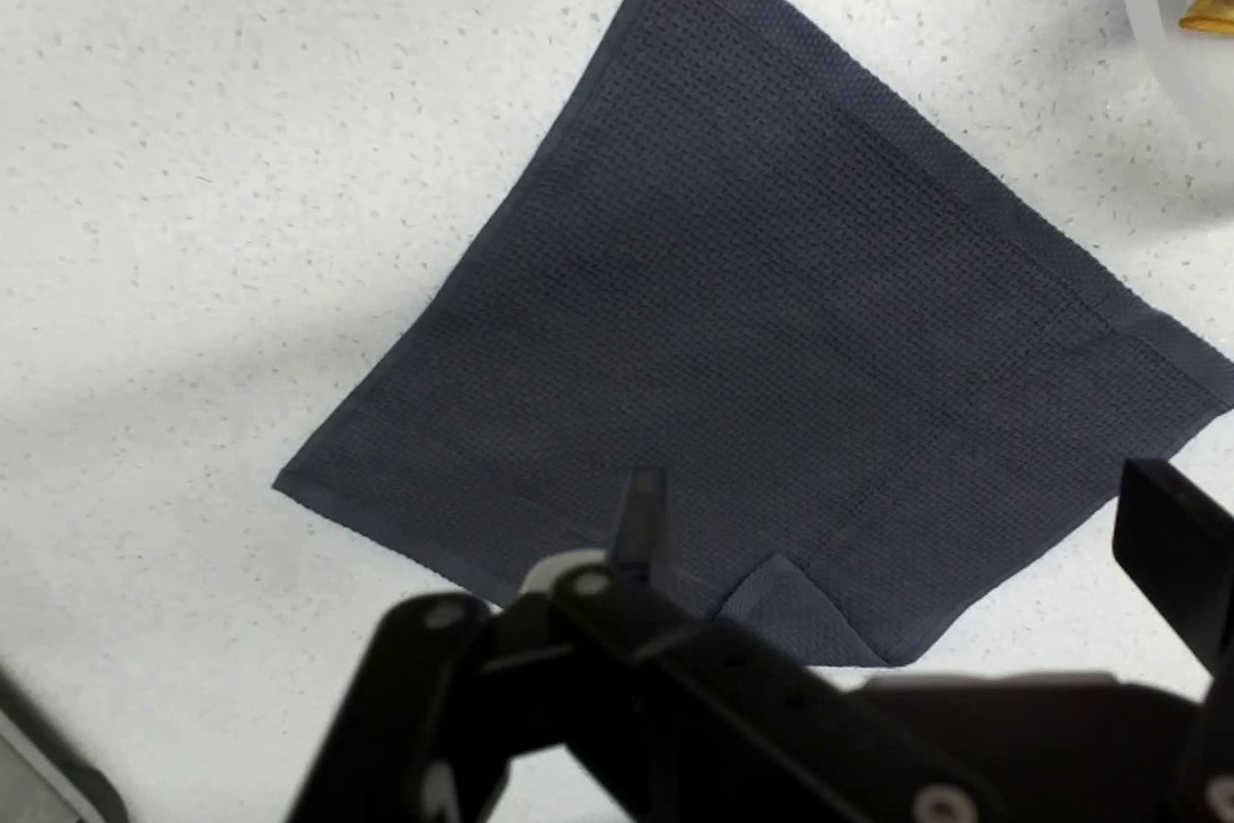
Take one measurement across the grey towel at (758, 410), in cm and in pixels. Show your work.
True span ≈ 33.2 cm
Endpoints: (493, 217), (996, 584)
Apparent span = √((996 − 493)² + (584 − 217)²) = 623 px
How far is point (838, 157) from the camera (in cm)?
36.5
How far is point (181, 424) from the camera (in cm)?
42.9
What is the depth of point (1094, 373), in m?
0.413
